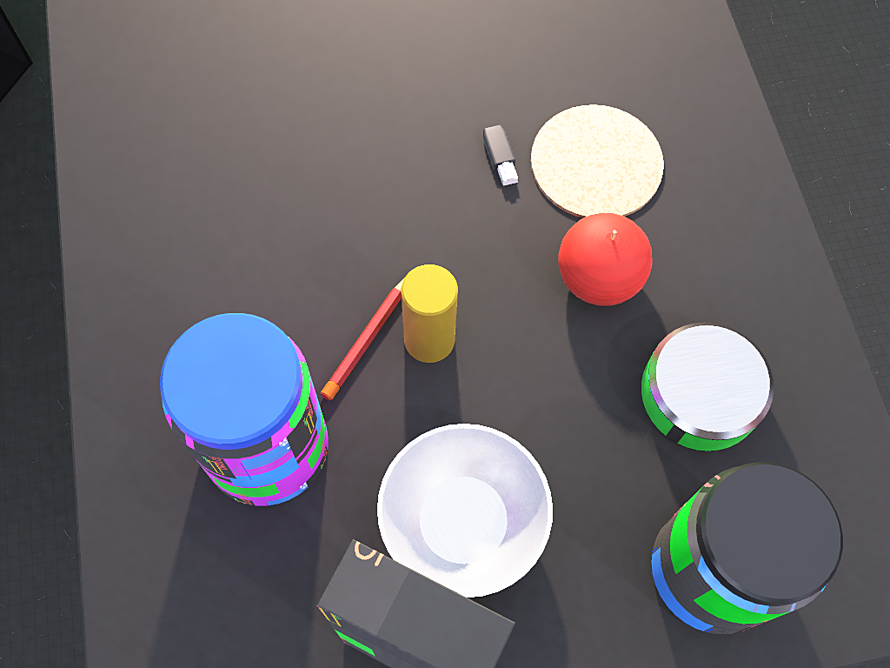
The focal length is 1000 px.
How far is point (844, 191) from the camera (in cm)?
151.2
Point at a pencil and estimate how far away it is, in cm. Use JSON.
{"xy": [362, 343], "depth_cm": 70.8}
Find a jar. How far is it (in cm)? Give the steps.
Position in the image: (245, 408)
Edges: (191, 452), (305, 363)
Apparent size = sqrt((305 - 191)^2 + (452 - 363)^2) = 145 px
Real size: about 8.1 cm
Distance from the camera = focal length * real size / apparent size = 1000 * 8.1 / 145 = 55.9 cm
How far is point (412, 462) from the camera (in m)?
0.658
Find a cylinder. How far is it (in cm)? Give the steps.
Position in the image: (429, 312)
Edges: (402, 313), (455, 313)
Apparent size = 455 - 402 = 53 px
Real size: about 3.4 cm
Distance from the camera = focal length * real size / apparent size = 1000 * 3.4 / 53 = 64.2 cm
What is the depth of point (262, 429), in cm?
54.6
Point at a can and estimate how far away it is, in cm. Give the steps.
Position in the image: (707, 386)
Edges: (660, 431), (751, 341)
Apparent size = sqrt((751 - 660)^2 + (431 - 341)^2) = 128 px
Real size: about 8.8 cm
Distance from the camera = focal length * real size / apparent size = 1000 * 8.8 / 128 = 68.8 cm
